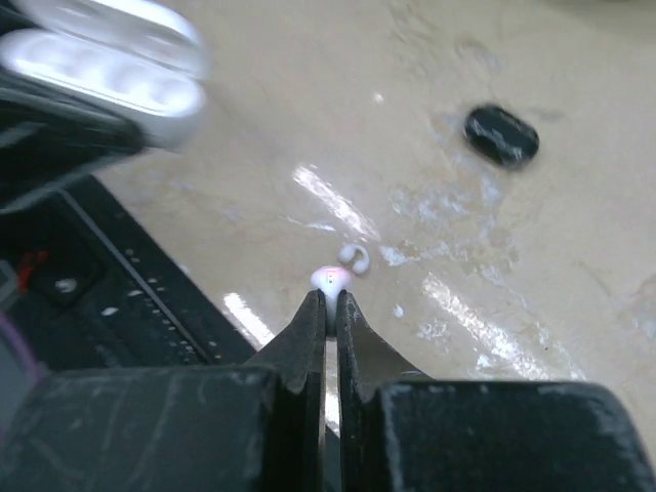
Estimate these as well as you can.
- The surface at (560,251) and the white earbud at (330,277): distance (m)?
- Roughly 0.260 metres
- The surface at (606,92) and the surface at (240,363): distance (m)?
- Roughly 0.401 metres
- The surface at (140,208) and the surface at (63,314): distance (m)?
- Roughly 0.123 metres
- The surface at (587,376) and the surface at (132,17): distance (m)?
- Roughly 0.354 metres
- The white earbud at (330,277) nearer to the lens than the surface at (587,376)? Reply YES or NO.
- YES
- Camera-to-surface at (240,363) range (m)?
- Roughly 0.348 metres
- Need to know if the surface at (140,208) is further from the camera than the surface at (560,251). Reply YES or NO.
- YES
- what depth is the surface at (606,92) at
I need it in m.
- Roughly 0.354 metres
